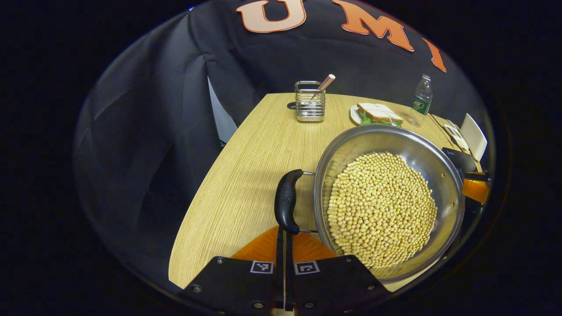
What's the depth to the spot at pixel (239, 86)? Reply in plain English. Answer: Measured from the camera, the spot at pixel (239, 86) is 58.3 cm away.
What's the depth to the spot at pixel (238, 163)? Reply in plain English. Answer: Measured from the camera, the spot at pixel (238, 163) is 27.1 cm away.
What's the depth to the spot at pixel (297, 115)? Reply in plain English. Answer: Measured from the camera, the spot at pixel (297, 115) is 35.3 cm away.
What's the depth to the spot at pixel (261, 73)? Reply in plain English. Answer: Measured from the camera, the spot at pixel (261, 73) is 56.2 cm away.
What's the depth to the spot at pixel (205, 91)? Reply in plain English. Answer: Measured from the camera, the spot at pixel (205, 91) is 49.4 cm away.
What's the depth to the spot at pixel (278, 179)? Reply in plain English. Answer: Measured from the camera, the spot at pixel (278, 179) is 23.4 cm away.
